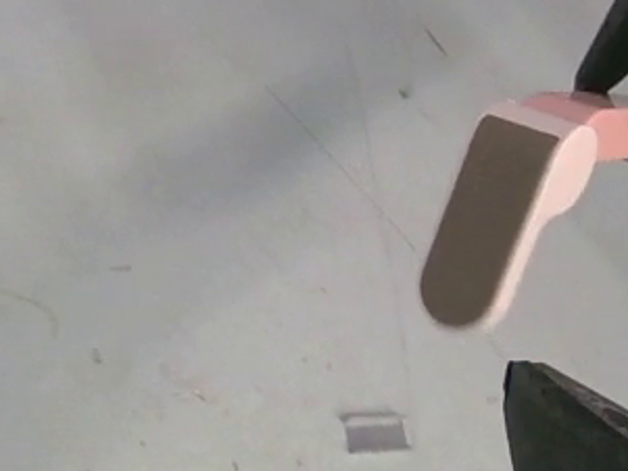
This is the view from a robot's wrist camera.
[INFO] farther target (point (416, 228), point (343, 411)): Point (416, 228)
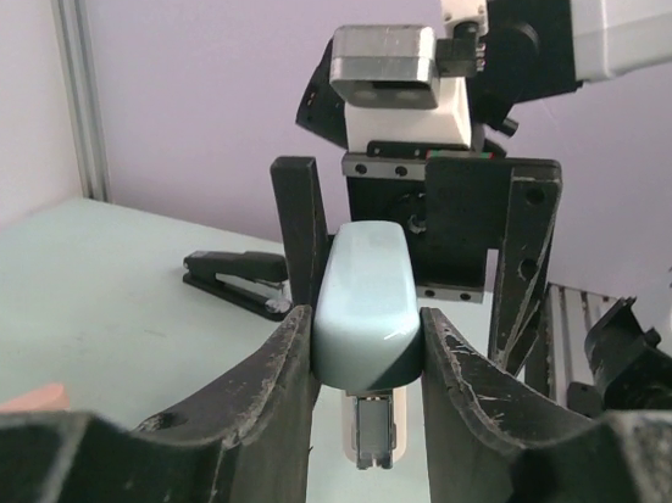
[INFO] farther target (point (12, 274), point (521, 80)): Point (12, 274)
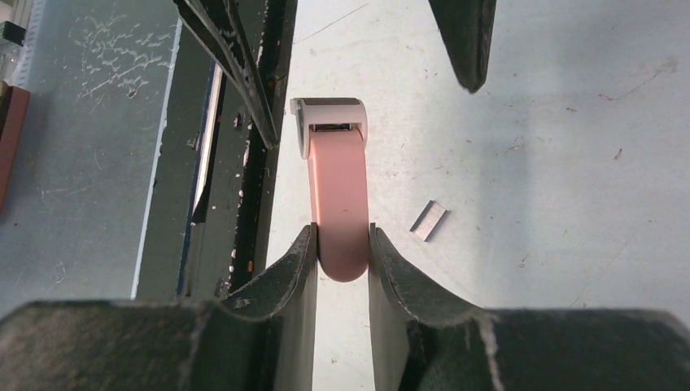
[INFO] farther target (point (591, 277), point (256, 112)): Point (591, 277)
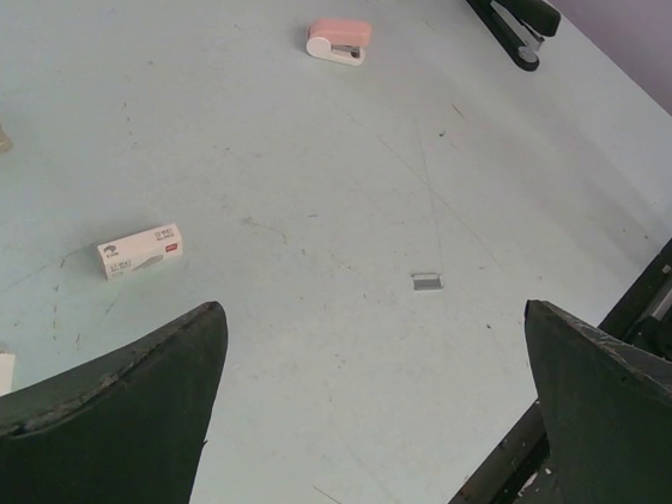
[INFO] farther target (point (435, 46), point (458, 320)): Point (435, 46)
